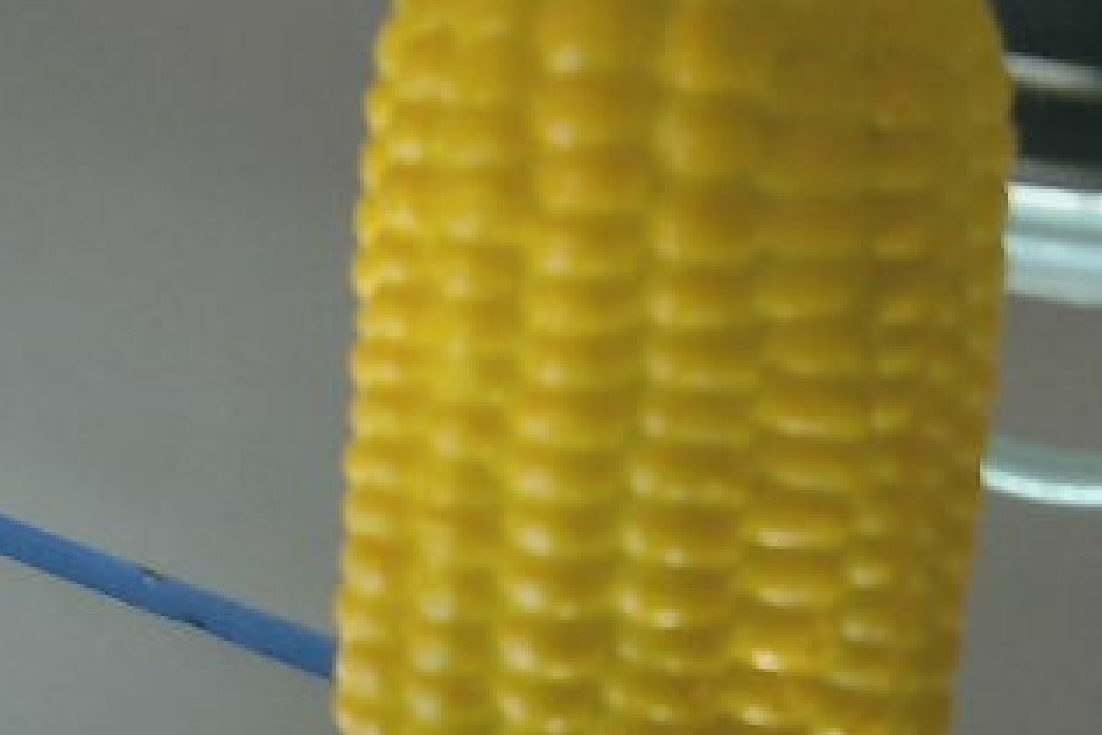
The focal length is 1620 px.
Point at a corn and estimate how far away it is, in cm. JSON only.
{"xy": [683, 267], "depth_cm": 10.8}
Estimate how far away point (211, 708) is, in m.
0.377
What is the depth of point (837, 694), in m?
0.114
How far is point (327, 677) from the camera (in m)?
0.367
